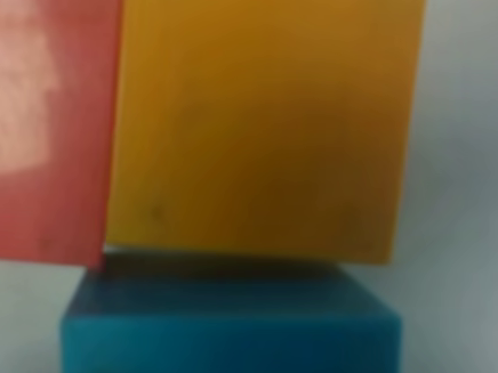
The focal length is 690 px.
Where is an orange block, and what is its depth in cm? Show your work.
Pixel: (266, 95)
Edge pixels: (119, 102), (408, 123)
Span in the image = sqrt((408 - 119)^2 + (123 - 102)^2) = 290 px
Physical span: about 3.9 cm
Depth = focal length * physical span / span in the image = 690 * 3.9 / 290 = 9.3 cm
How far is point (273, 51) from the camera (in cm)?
9.1
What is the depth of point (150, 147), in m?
0.091
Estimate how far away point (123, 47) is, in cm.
8.9
